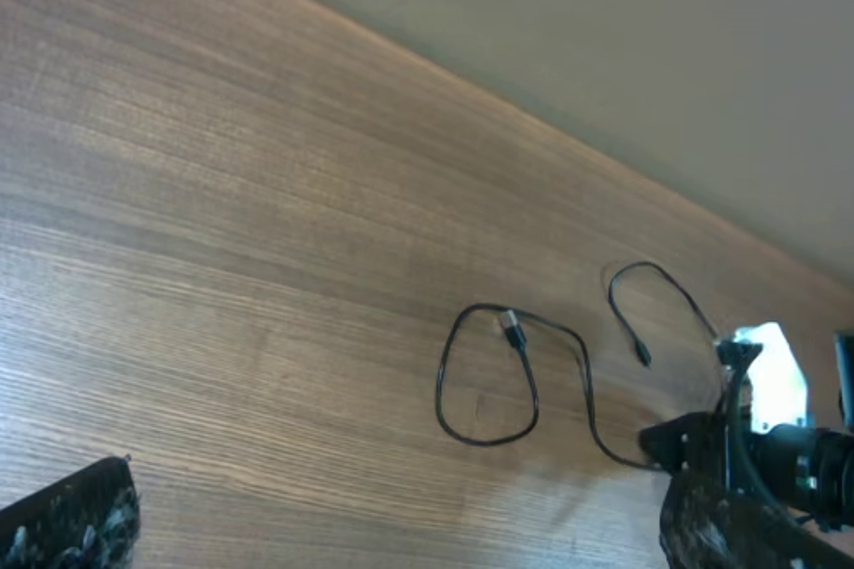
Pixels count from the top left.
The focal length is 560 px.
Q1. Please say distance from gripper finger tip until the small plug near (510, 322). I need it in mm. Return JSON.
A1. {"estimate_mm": 366}

